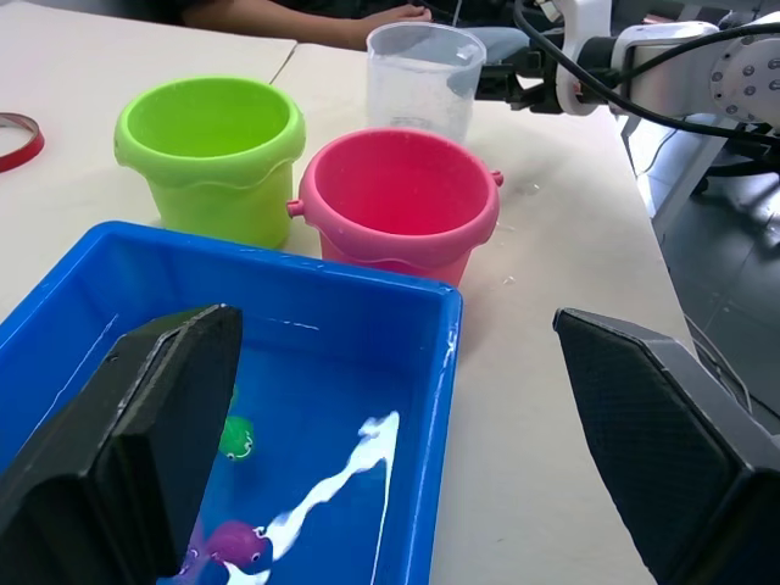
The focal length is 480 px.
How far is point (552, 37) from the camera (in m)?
0.35
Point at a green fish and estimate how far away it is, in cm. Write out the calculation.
Pixel: (235, 436)
Edges: (232, 459), (243, 417)
Span in the image = sqrt((243 - 232)^2 + (459 - 417)^2) = 43 px
Physical span ≈ 1.9 cm
Distance = focal length * physical span / span in the image = 480 * 1.9 / 43 = 21.2 cm
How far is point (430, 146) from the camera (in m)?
0.30
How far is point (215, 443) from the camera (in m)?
0.08
